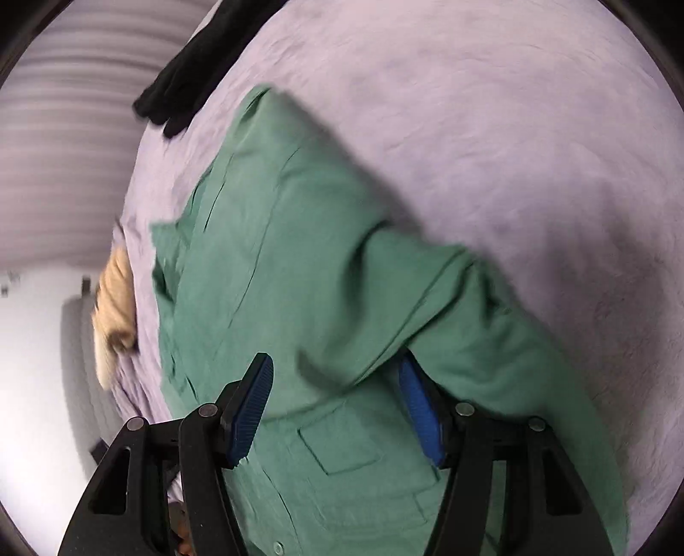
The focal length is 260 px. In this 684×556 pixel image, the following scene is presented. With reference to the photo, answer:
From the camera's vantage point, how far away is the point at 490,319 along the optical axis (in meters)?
0.078

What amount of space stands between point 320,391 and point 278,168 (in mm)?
117

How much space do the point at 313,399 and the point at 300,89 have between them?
0.197 metres

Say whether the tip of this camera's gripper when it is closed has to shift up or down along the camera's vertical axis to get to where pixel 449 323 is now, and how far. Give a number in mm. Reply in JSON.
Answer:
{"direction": "up", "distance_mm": 23}

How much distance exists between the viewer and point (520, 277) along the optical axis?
0.086m

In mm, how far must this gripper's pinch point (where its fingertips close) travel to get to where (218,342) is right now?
111

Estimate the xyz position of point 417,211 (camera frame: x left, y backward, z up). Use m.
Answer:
(-0.036, -0.111, 0.032)

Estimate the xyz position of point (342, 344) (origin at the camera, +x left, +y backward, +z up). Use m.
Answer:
(-0.002, -0.114, -0.026)

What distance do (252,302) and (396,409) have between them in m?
0.101

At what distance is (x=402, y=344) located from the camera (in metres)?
0.096

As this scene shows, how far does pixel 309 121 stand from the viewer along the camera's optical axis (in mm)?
134

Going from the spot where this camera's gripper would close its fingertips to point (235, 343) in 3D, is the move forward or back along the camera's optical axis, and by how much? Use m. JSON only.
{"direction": "forward", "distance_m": 0.040}

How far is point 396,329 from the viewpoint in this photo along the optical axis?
96 mm

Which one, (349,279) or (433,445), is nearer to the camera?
(433,445)

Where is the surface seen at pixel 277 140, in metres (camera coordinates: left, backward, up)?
(0.033, -0.127, 0.079)

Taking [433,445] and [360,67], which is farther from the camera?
[360,67]

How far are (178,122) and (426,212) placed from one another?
0.369m

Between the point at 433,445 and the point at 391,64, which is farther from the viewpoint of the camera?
the point at 391,64

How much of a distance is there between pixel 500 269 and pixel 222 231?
165 millimetres

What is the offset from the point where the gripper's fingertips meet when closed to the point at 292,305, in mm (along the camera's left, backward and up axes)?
(24, -1, 26)

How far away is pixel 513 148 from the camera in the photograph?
7.9cm

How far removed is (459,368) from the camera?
3.20 inches

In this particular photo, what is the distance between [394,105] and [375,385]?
0.139 m

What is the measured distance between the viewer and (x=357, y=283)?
108mm

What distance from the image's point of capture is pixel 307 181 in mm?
117
